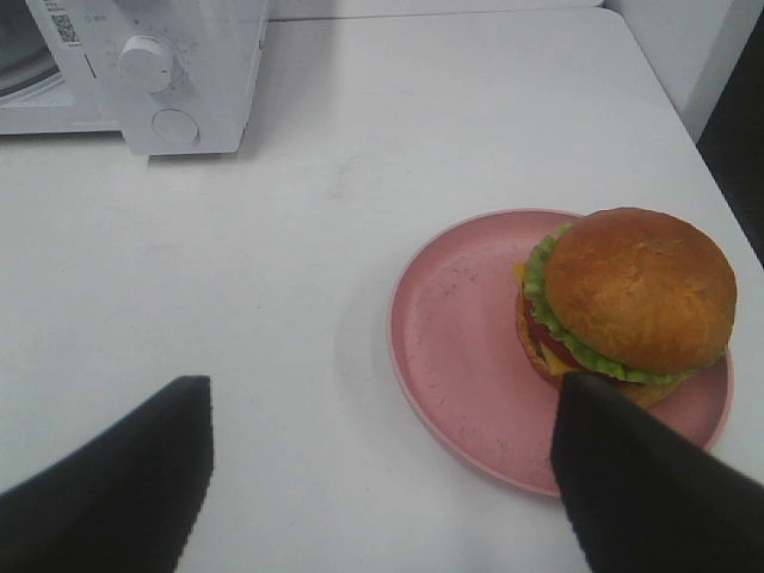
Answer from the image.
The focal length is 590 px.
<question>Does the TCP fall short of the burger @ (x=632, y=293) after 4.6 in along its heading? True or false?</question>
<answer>true</answer>
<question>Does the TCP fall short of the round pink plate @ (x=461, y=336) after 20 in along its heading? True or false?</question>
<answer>false</answer>
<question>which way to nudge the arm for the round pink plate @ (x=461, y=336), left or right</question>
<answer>Aligning the TCP with the round pink plate @ (x=461, y=336) requires a shift to the right.</answer>
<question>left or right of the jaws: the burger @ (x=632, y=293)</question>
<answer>To bring the tool in line with the burger @ (x=632, y=293), nudge it right.</answer>
